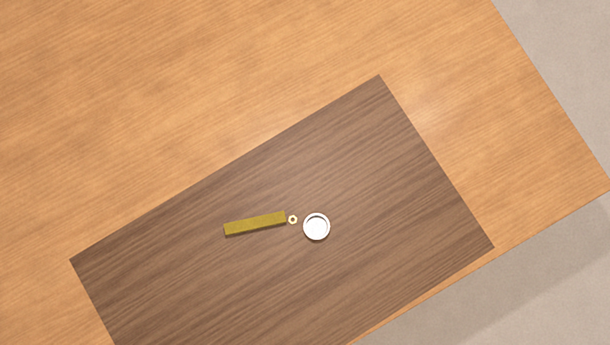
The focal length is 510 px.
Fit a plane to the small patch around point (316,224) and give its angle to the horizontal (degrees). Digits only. 0
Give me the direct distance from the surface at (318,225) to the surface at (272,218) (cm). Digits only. 8.0
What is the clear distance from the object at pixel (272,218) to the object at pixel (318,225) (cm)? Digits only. 2.9
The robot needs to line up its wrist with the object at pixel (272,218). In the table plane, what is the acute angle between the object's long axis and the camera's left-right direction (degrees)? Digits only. 13
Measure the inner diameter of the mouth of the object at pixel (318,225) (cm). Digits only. 3.7
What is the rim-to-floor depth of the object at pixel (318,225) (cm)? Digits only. 2.3
